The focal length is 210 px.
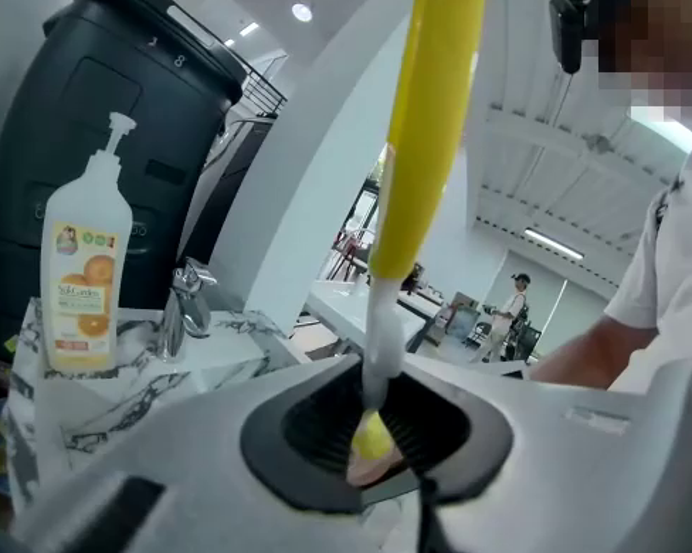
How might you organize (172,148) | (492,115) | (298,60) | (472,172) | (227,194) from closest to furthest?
1. (172,148)
2. (227,194)
3. (492,115)
4. (472,172)
5. (298,60)

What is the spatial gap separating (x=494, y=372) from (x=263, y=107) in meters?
5.77

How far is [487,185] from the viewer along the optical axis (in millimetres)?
2966

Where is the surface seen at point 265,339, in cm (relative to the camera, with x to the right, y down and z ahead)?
(-17.7, 14.1, 45.9)

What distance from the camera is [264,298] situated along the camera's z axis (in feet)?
1.69

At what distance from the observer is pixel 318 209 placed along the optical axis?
1.645ft

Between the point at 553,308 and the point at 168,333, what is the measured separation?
5.77m

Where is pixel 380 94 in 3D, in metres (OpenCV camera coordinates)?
(0.084, -0.470, 0.434)

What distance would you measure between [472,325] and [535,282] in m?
1.78

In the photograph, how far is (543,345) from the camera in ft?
11.62

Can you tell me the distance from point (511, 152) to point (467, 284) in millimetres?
2998

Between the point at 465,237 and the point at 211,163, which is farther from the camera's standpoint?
the point at 465,237

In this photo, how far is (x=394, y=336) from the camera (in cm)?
8.7

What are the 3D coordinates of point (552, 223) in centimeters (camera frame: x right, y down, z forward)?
(353.5, -82.7, 267.3)

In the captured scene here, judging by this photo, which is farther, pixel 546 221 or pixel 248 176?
pixel 546 221

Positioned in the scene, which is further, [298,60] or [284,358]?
[298,60]

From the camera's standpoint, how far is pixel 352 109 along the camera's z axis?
409 millimetres

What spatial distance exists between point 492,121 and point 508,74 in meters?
0.54

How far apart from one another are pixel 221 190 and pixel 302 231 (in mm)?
555

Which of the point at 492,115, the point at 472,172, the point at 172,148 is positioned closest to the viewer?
the point at 172,148

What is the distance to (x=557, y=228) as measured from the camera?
2.69 metres

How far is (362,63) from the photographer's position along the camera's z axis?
373 millimetres

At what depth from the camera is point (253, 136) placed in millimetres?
735
